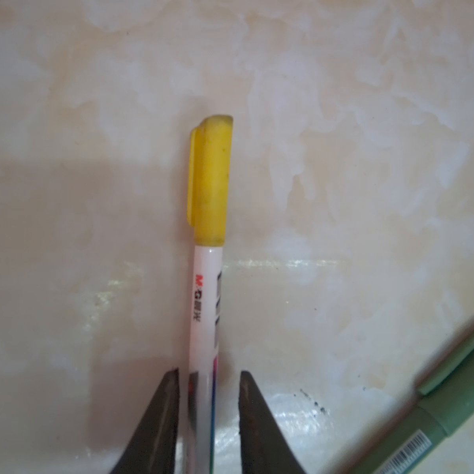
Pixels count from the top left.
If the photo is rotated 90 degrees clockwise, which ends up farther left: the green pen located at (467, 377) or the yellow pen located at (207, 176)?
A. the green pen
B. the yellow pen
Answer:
A.
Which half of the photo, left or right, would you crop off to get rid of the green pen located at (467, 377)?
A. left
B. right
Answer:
B.
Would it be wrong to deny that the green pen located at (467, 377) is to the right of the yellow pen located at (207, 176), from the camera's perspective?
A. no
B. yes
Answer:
B.
